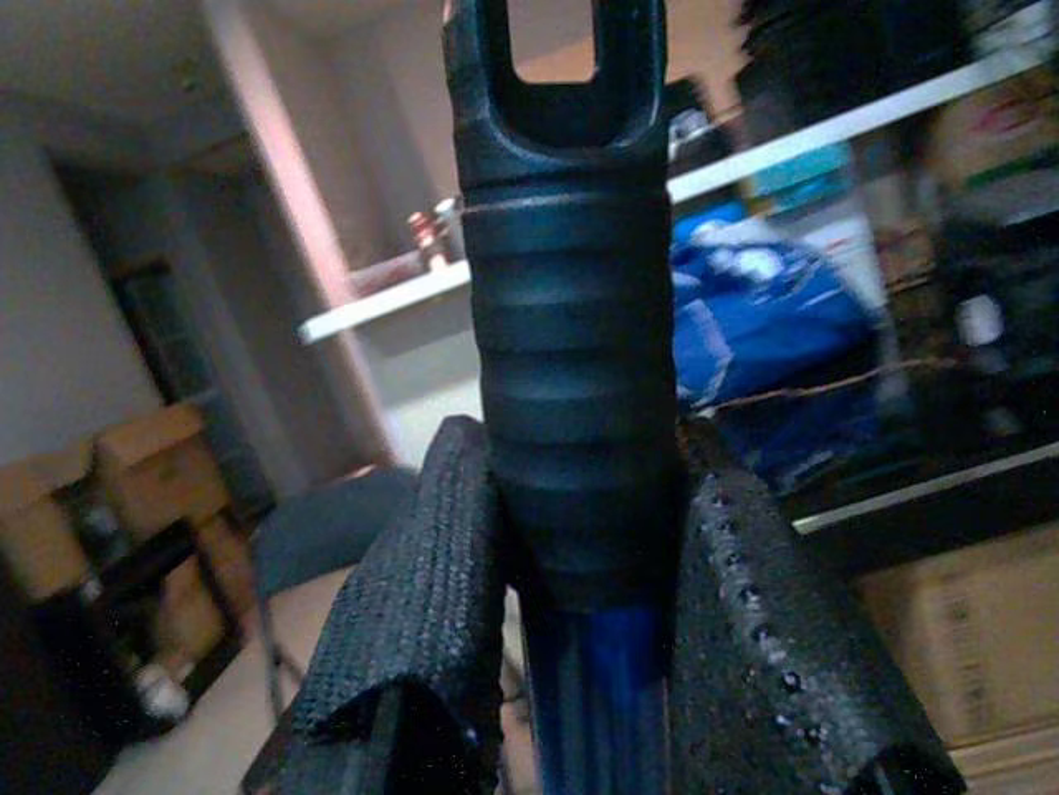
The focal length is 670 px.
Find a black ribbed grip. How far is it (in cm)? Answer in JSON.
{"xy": [560, 161], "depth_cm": 6.7}
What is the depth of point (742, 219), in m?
1.011
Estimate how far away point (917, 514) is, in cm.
54.2
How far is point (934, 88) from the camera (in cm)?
90.2
